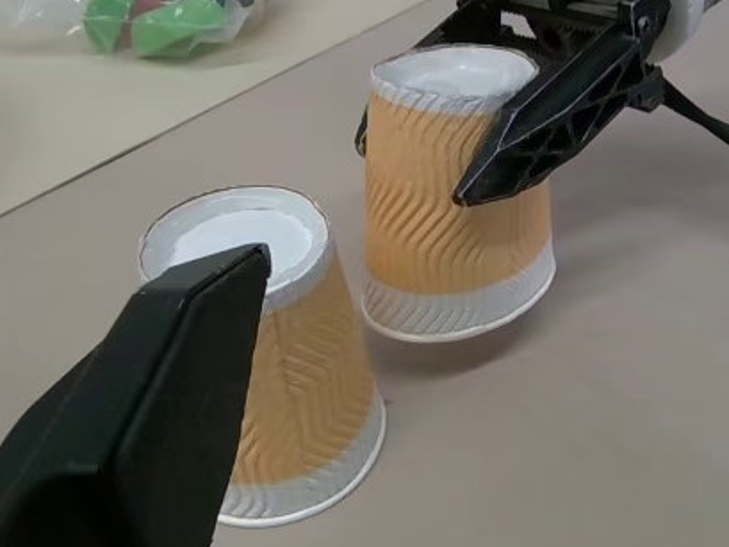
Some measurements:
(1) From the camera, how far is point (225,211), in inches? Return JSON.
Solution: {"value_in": 8.0}
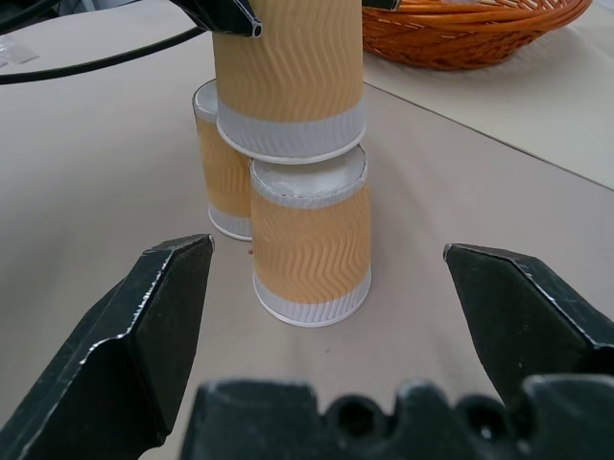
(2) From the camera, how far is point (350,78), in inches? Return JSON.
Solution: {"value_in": 6.0}
